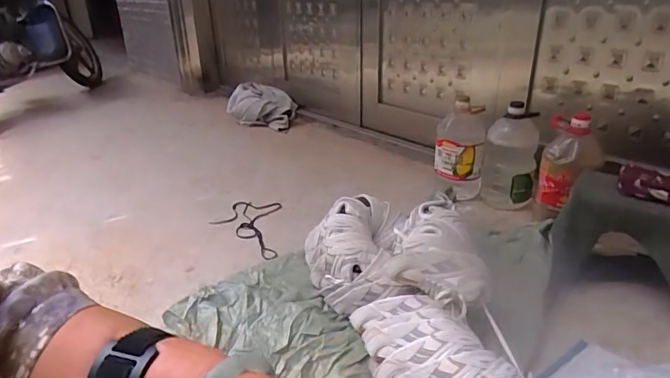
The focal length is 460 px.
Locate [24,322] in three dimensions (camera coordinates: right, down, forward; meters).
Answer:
(-0.189, 0.081, 0.272)

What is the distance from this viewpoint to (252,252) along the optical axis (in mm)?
1428

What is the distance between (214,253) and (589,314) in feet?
3.449

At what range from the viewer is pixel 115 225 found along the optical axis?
65.82 inches

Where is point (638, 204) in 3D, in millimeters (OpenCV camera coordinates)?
(691, 35, 1047)

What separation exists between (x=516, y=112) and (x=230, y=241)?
99.2 centimetres

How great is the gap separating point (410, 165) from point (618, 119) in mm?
753

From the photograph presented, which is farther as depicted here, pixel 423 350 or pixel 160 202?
pixel 160 202

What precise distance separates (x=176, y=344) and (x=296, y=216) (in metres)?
1.384

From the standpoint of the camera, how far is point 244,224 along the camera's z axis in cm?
150.9

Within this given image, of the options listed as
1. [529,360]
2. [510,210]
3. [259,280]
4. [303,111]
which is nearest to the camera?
[529,360]

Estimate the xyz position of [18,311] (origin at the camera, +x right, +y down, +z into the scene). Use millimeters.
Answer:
(-194, 75, 275)

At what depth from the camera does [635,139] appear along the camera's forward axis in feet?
4.499

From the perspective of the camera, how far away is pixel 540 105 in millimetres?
1664

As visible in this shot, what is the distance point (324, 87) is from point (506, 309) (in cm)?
185.4

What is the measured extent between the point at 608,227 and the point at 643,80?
53.3 centimetres

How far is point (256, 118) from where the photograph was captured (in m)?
2.467

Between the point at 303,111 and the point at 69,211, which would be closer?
the point at 69,211

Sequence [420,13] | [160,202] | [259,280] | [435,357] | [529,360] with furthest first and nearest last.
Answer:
[420,13], [160,202], [259,280], [529,360], [435,357]

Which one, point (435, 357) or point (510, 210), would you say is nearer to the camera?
point (435, 357)

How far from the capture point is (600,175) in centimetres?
117.7

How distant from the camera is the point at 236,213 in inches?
62.86

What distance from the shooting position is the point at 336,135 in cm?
234.7
